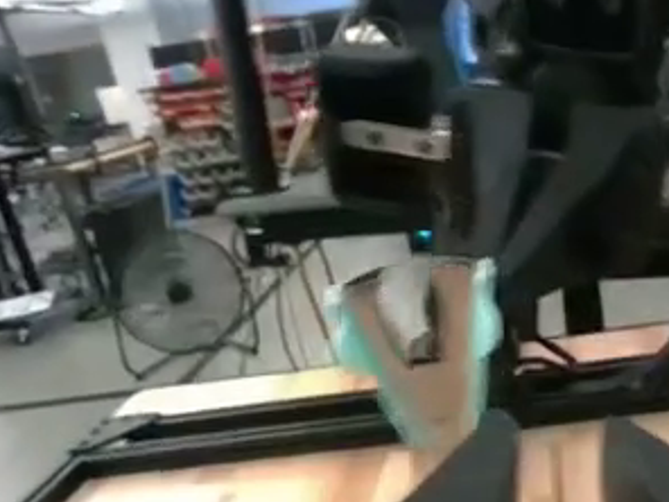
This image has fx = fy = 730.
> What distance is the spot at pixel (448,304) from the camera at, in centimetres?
I'd say 19.4cm.
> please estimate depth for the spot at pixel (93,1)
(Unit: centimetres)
I'd estimate 467.6cm.
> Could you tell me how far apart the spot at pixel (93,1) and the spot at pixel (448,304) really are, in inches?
Around 192.5in.
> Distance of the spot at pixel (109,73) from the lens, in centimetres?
474.2cm from the camera.
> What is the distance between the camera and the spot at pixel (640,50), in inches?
The spot at pixel (640,50) sits about 8.9in away.
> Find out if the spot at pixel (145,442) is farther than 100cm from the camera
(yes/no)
No.
